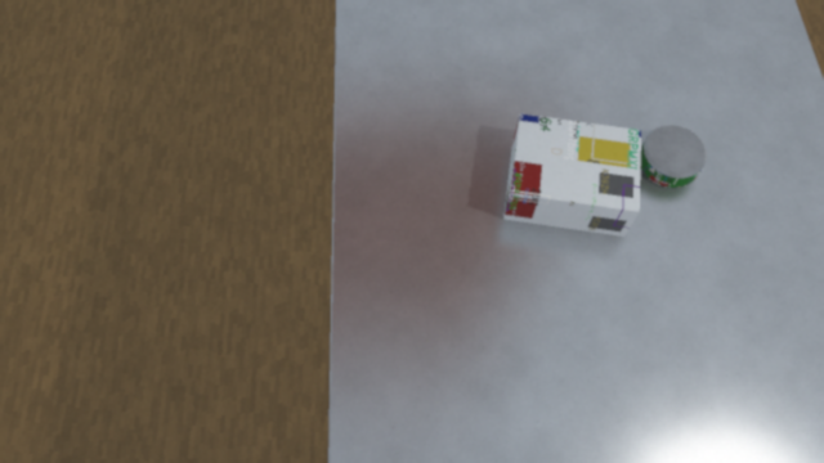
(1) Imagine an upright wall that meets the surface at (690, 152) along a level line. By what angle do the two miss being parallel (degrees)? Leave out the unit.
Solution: 90
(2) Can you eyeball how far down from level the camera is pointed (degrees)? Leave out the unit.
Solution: 63
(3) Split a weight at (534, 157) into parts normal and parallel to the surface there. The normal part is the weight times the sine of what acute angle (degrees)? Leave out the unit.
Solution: 90
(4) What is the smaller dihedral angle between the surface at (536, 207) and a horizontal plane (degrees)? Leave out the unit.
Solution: 90
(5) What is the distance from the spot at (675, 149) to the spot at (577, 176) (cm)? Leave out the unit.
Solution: 16
